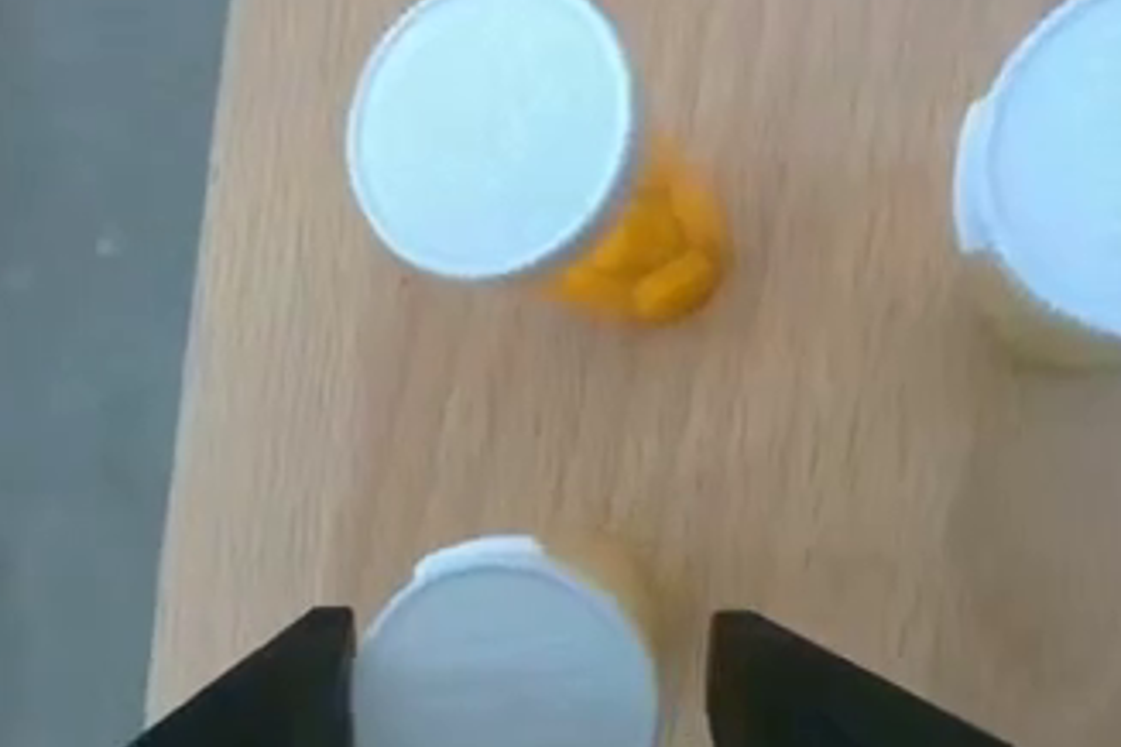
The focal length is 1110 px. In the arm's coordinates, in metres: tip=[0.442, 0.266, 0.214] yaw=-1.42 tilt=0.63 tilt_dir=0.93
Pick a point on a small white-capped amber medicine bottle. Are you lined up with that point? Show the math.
Small white-capped amber medicine bottle: pixel (505, 704)
Spot straight below the gripper: (537, 656)
Error right in the picture ≈ 0.002 m
Error up in the picture ≈ -0.003 m
Picture right, in the arm's axes = (cos(yaw), sin(yaw)) = (cos(-1.42), sin(-1.42)) = (0.150, -0.989)
Picture up, in the arm's axes = (-sin(yaw), cos(yaw)) = (0.989, 0.150)
Move = error right × picture right + error up × picture up = 0.002 × (0.150, -0.989) + (-0.003) × (0.989, 0.150) = (-0.003, -0.002) m
New position = tip + move = (0.442, 0.266) + (-0.003, -0.002) = (0.439, 0.264) m
Length of the move = √((-0.003)² + (-0.002)²) = 0.004 m
Lined up (within 0.02 m)? 0.004 < 0.02, so yes
